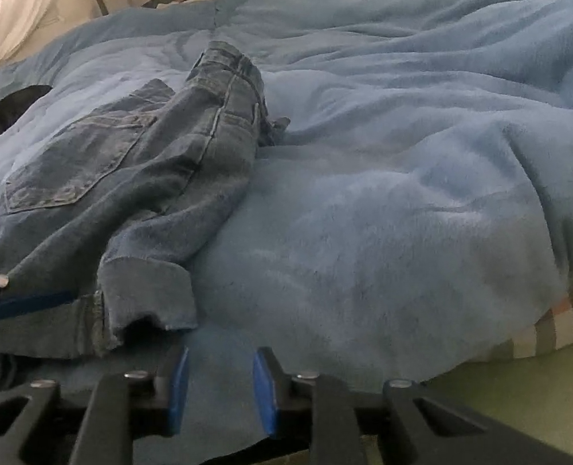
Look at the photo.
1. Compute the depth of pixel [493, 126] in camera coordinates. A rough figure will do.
It's about 0.25 m away.
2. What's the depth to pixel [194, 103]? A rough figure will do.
About 0.30 m.
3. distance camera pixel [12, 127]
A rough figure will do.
Estimated at 0.93 m.
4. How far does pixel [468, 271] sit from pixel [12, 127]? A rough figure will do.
Approximately 1.13 m.
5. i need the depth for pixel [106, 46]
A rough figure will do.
1.23 m, roughly.
